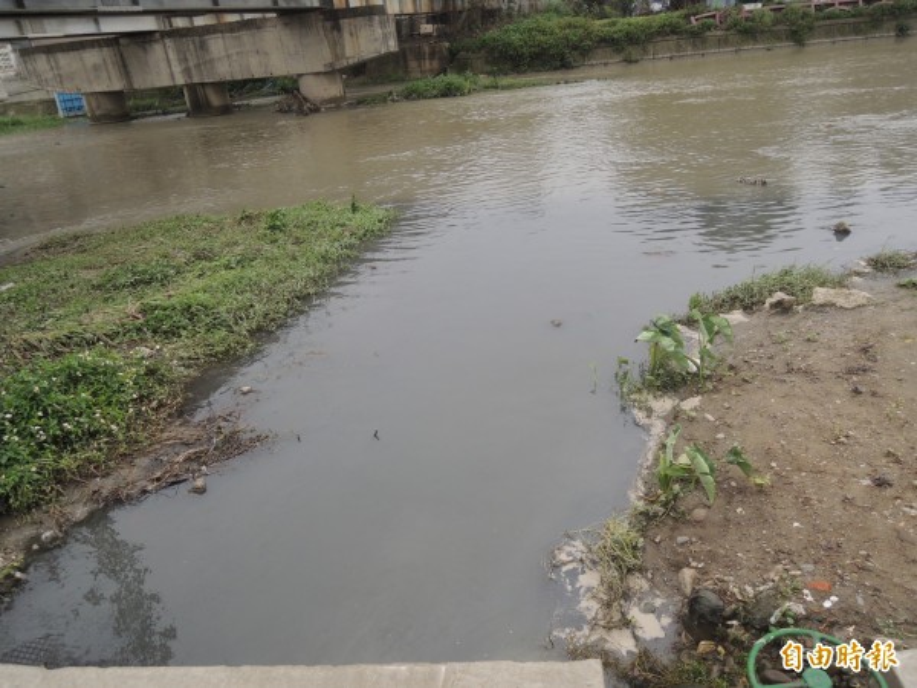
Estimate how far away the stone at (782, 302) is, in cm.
583.6
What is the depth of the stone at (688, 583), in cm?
324.2
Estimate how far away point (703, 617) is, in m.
3.03
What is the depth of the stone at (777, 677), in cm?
271.8
